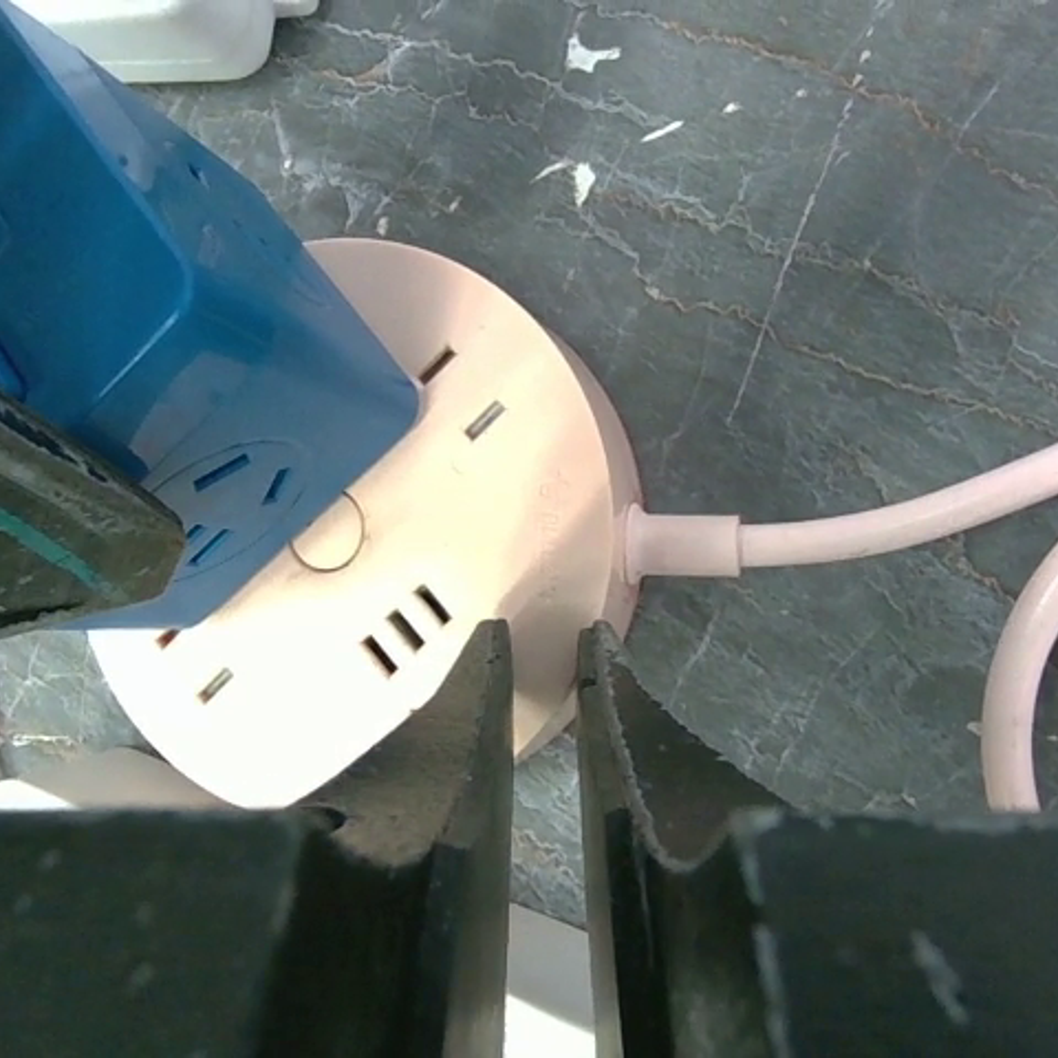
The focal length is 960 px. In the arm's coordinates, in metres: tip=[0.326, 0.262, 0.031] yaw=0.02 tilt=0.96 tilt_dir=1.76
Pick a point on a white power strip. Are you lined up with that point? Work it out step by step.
White power strip: at (470, 538)
Where the gripper would land if lowered straight down: (552, 638)
Error right in the picture ≈ -0.014 m
Error up in the picture ≈ 0.016 m
Picture right, in the arm's axes = (cos(yaw), sin(yaw)) = (cos(0.02), sin(0.02)) = (1.000, 0.020)
Picture up, in the arm's axes = (-sin(yaw), cos(yaw)) = (-0.020, 1.000)
Move = error right × picture right + error up × picture up = -0.014 × (1.000, 0.020) + 0.016 × (-0.020, 1.000) = (-0.014, 0.016) m
Target = tip + move = (0.326, 0.262) + (-0.014, 0.016) = (0.312, 0.278) m
Length of the move = √((-0.014)² + 0.016²) = 0.021 m
Lined up (within 0.02 m)? 0.021 ≥ 0.02, so no
